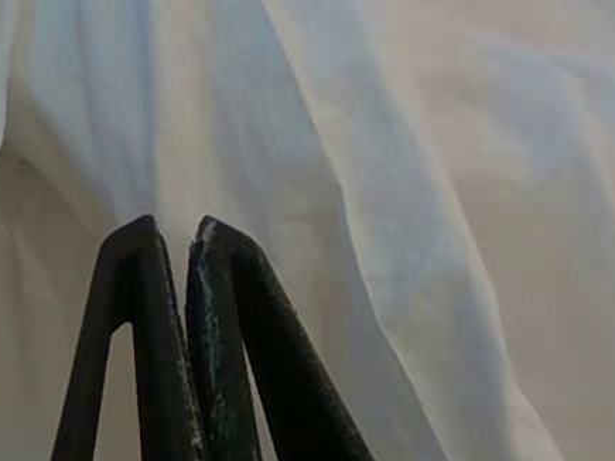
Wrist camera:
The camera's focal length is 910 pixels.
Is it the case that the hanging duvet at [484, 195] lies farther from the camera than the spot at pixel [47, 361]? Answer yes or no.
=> no
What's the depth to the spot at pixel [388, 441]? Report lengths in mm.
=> 283 mm
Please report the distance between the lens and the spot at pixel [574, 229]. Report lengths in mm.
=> 297 mm
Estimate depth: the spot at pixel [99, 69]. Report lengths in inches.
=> 12.2 in
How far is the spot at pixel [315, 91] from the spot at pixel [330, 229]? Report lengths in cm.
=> 4.3 cm
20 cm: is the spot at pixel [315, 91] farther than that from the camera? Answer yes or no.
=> yes
